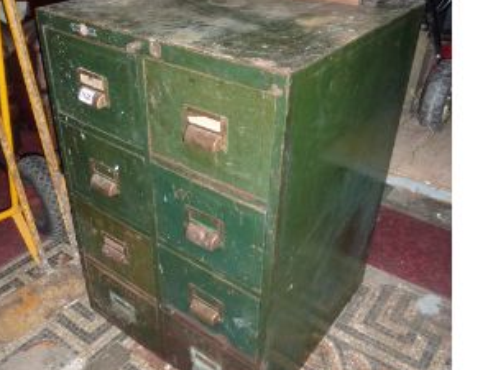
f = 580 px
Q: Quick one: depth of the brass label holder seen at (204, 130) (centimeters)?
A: 106.1
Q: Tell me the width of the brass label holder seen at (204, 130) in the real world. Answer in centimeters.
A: 7.3
